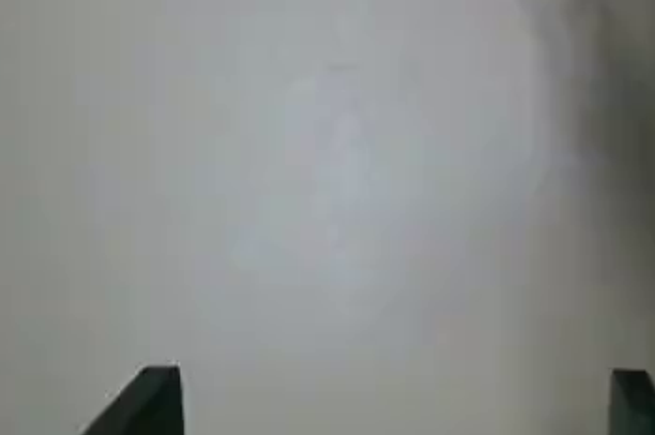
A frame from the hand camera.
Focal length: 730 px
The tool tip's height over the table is 435 millimetres.
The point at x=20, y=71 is 0 millimetres above the table.
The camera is 574 millimetres above the table.
